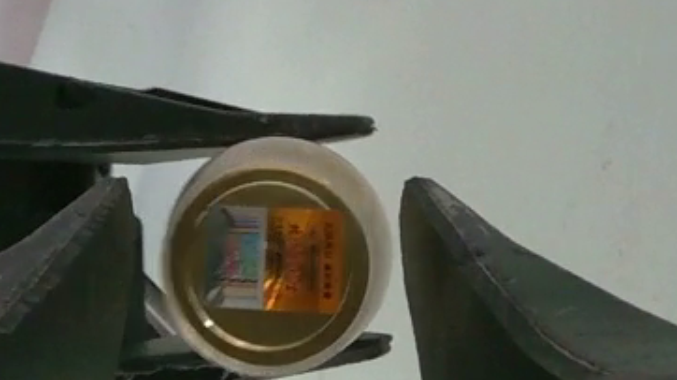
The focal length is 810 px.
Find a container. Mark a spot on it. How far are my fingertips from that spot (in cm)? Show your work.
Where the fingertips would meet: pixel (267, 195), depth ≈ 14.9 cm
Container: pixel (277, 238), depth ≈ 15.4 cm
Ahead = object depth − fingertip depth = 15.4 − 14.9 = 0.5 cm
Right of the fingertips ≈ 0.2 cm
Down from the fingertips ≈ 0.9 cm
Total distance = √(ahead² + right² + down²) = √(0.5² + 0.2² + 0.9²) = 1.0 cm
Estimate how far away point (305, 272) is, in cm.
15.3
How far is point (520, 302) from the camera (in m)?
0.088
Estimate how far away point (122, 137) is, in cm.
19.7
